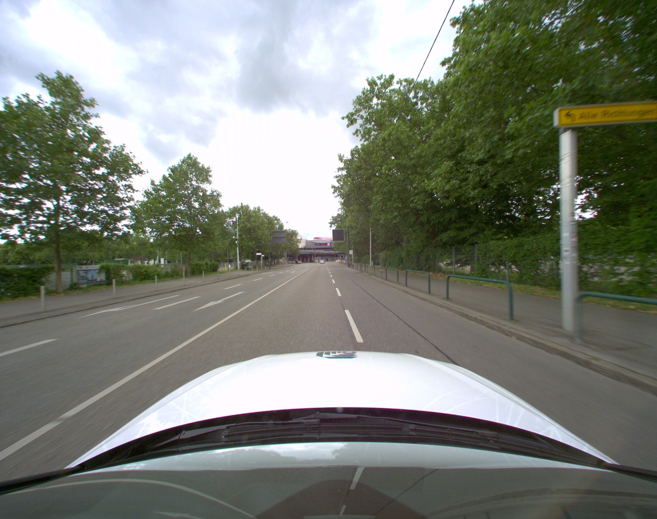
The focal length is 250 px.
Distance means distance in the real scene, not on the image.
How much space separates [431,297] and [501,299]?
2.17 metres

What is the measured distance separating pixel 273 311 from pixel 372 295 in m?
4.59

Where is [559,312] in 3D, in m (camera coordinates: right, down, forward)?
(5.62, 1.32, 6.10)

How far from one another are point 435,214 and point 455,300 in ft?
30.1

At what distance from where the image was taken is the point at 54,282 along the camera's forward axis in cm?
1354

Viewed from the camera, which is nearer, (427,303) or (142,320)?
(142,320)

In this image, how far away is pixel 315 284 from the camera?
50.9 feet

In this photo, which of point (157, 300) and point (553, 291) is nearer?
point (553, 291)

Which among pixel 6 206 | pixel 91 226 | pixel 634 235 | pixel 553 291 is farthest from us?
pixel 91 226

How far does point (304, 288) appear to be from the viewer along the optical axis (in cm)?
1356

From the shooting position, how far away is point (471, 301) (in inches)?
317

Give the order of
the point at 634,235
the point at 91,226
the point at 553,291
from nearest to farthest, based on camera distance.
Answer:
the point at 634,235 < the point at 553,291 < the point at 91,226

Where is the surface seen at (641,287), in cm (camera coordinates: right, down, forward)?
(864, 81, 689)

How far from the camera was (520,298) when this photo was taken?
8.06m

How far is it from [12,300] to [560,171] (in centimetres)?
2017

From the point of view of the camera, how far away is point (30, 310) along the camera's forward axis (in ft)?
29.4

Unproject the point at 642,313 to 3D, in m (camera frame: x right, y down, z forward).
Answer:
(7.04, 1.26, 5.60)

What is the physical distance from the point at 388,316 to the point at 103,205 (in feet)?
49.2

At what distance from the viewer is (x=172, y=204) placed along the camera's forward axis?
81.5ft

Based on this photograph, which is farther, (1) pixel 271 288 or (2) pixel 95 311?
(1) pixel 271 288

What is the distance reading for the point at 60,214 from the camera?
1237 cm

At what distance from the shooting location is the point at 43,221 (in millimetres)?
13417

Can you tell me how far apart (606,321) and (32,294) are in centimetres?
2176
